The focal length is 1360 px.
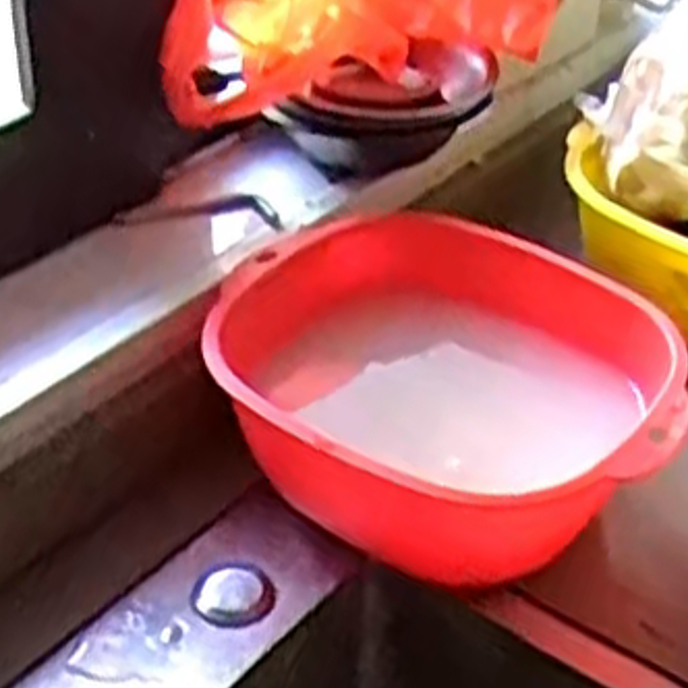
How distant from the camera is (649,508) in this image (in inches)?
29.98

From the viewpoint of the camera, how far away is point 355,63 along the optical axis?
2.525ft

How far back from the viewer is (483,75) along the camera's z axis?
80.3 centimetres

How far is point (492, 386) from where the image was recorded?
73.6 cm

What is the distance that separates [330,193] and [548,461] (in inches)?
7.82

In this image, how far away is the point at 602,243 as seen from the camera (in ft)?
2.550

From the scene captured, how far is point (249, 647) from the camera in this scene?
63.6 centimetres

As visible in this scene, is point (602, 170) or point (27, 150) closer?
point (27, 150)

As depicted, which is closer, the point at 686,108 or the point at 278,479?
the point at 278,479

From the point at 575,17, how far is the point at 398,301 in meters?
0.307

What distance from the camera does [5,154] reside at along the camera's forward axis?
27.82 inches

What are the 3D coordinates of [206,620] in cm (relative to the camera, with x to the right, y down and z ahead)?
(-6.4, 13.0, 64.4)

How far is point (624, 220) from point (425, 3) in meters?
0.168

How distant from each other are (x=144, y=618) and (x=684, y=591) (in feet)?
1.053

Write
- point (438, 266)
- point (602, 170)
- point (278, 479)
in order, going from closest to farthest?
1. point (278, 479)
2. point (438, 266)
3. point (602, 170)

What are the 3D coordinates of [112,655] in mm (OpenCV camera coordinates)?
(-104, 142, 624)

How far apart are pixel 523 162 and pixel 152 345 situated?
30.4cm

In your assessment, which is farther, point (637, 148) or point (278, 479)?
point (637, 148)

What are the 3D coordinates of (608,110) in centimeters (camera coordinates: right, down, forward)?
(16.0, -14.1, 82.0)

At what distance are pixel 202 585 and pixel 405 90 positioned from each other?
30.8 centimetres

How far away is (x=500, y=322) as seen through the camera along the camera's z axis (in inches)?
29.04

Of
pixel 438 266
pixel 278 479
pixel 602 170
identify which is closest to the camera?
pixel 278 479

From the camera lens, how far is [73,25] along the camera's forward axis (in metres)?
0.668
